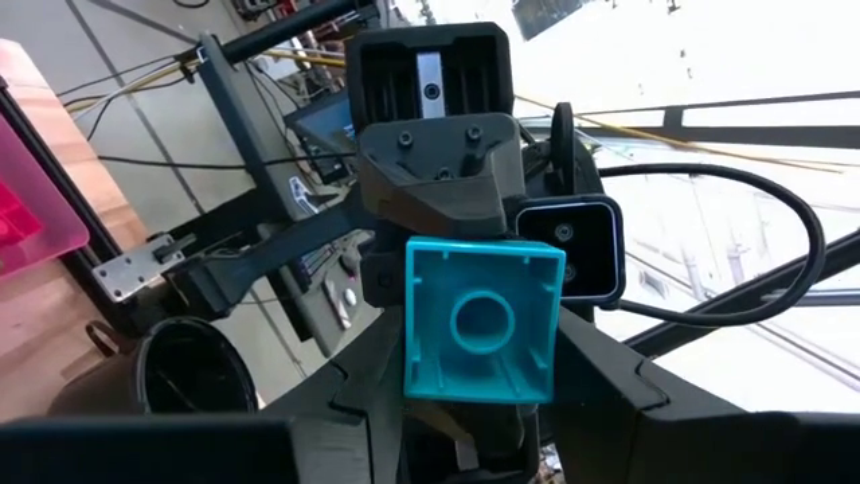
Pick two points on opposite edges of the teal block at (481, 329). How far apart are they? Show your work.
Actual size ≈ 3.4 cm
Edge pixels: (479, 402), (485, 241)
Size in pixels = √((485 - 479)² + (402 - 241)²) = 161 px
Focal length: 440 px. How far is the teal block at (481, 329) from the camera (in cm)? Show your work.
Distance from the camera = focal length × actual size / size in pixels = 440 × 3.4 / 161 = 9.3 cm
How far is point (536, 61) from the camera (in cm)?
324.3
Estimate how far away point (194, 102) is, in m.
3.150
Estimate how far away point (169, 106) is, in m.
2.805
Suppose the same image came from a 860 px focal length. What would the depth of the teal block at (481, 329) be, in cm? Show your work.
Distance from the camera = focal length × actual size / size in pixels = 860 × 3.4 / 161 = 18.2 cm
